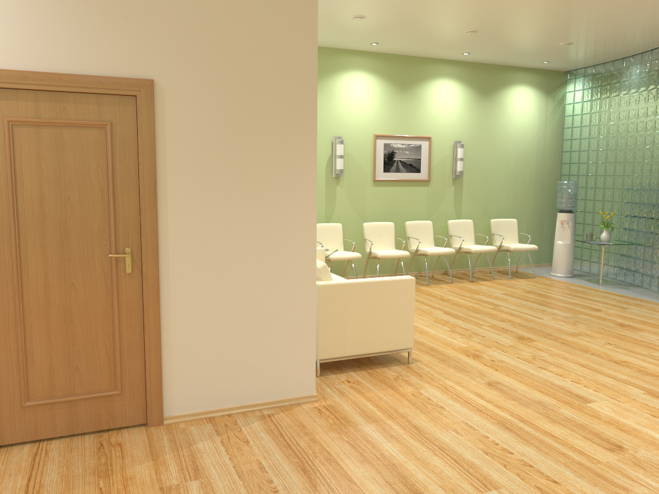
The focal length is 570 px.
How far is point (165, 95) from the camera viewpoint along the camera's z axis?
11.1 feet

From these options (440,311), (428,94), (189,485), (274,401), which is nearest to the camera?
(189,485)

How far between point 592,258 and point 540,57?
3.32 meters

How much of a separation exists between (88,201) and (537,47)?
22.3 feet

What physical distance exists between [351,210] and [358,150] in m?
0.88

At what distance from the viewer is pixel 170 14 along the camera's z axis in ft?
11.0

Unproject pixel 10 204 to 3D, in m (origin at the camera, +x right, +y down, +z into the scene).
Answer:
(-1.75, -0.23, 3.14)

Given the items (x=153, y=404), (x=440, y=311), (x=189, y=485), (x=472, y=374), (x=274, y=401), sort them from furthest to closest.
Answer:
(x=440, y=311) > (x=472, y=374) > (x=274, y=401) > (x=153, y=404) > (x=189, y=485)

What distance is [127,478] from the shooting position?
9.73ft

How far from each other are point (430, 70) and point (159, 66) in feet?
20.2

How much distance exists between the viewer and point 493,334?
5.71 meters

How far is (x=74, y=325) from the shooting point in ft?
11.0

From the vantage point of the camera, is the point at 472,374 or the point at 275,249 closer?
the point at 275,249

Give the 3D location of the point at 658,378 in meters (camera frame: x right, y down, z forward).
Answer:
(2.60, 1.04, 4.51)

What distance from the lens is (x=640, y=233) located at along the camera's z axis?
27.1 feet

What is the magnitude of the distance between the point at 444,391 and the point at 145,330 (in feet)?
7.13

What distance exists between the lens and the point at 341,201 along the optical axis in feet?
27.5

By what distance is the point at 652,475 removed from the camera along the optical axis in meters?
3.05

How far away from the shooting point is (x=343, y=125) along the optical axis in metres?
8.26

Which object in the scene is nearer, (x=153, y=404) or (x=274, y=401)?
(x=153, y=404)

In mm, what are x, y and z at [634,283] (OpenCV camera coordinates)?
(4485, 544, 8383)

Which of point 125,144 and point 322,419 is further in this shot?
point 322,419

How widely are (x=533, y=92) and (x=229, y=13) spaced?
7.33m
